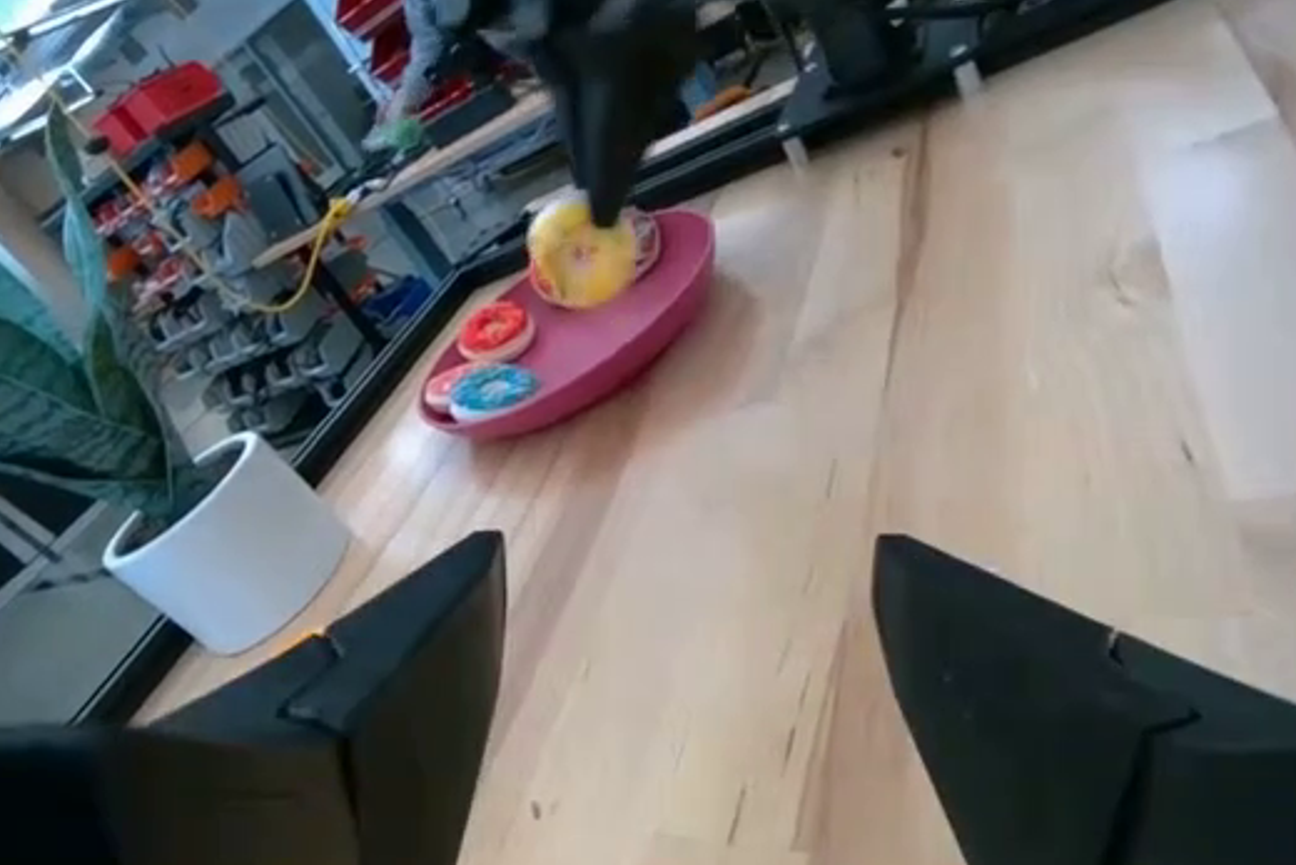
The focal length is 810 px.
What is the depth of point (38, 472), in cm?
35.6
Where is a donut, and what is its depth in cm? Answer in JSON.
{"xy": [581, 255], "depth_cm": 48.7}
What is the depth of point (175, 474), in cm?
39.1
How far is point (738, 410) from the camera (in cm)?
33.7
